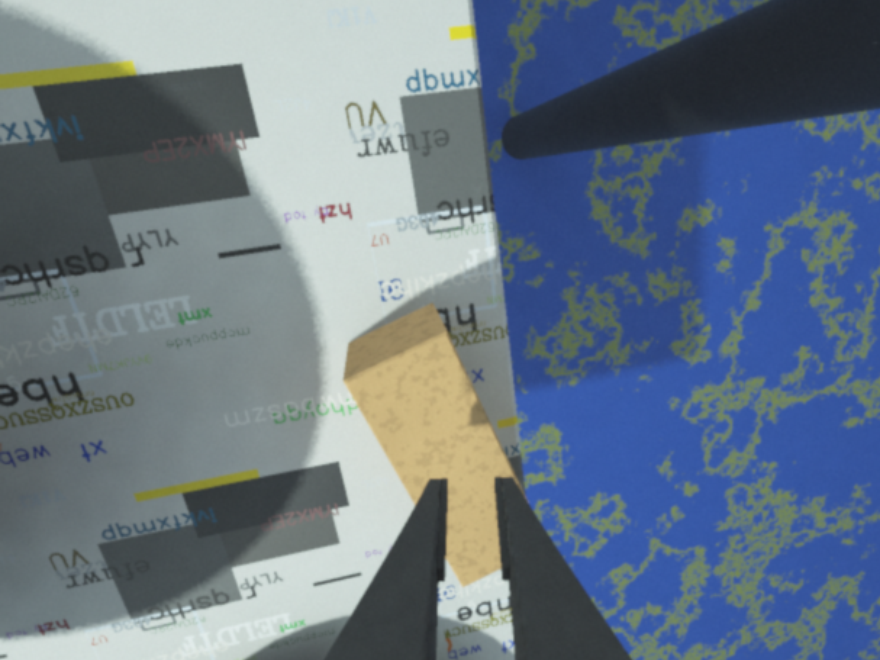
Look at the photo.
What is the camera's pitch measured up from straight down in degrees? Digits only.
17
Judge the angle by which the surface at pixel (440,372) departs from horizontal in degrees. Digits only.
0
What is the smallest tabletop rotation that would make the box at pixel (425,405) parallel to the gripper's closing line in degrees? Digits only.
68
